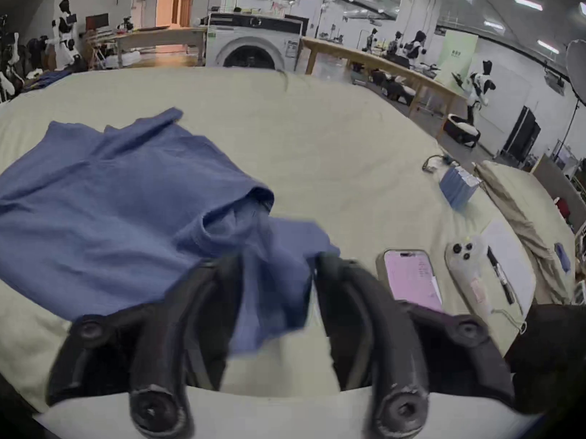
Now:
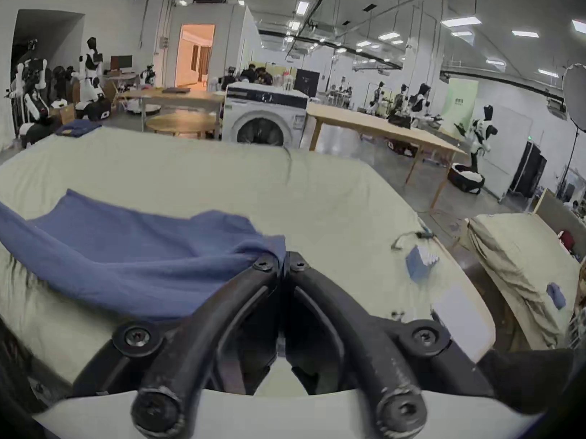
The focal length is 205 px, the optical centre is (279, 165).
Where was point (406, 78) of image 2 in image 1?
[401, 27]
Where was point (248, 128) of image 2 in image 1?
[235, 60]
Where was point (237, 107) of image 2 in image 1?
[222, 35]
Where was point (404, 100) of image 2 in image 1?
[398, 47]
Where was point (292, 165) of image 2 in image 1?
[289, 83]
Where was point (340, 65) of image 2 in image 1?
[331, 13]
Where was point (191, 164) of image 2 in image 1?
[167, 84]
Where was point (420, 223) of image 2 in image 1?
[442, 150]
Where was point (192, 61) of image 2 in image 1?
[173, 14]
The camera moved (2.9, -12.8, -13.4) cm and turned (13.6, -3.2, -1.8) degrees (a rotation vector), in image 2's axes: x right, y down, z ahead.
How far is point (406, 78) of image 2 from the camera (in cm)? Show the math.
Match in image 1: (401, 27)
Lens distortion: too large to triangulate
Estimated depth ≈ 523.7 cm
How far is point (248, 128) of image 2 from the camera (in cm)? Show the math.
Match in image 1: (235, 60)
Lens distortion: too large to triangulate
Estimated depth ≈ 147.8 cm
